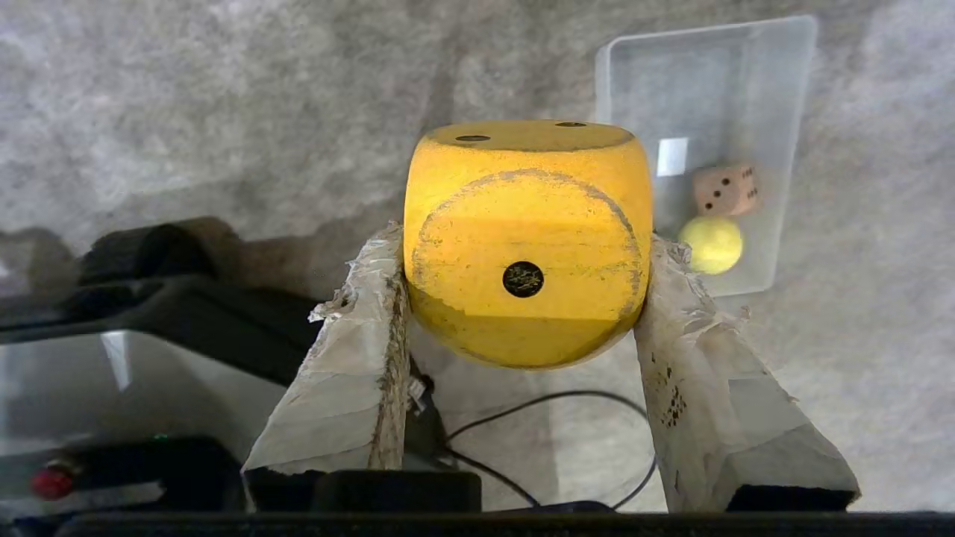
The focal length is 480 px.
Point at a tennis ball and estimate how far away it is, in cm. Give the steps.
Pixel: (711, 243)
Opposite edges: (701, 216), (726, 271)
Apparent size = sqrt((726 - 701)^2 + (271 - 216)^2) = 60 px
Real size ≈ 6.9 cm
Depth = focal length * real size / apparent size = 480 * 6.9 / 60 = 55.2 cm
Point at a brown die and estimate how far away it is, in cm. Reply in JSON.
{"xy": [725, 189], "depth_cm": 49.3}
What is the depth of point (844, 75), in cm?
50.2
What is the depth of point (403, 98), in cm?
49.4
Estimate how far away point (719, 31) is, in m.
0.48
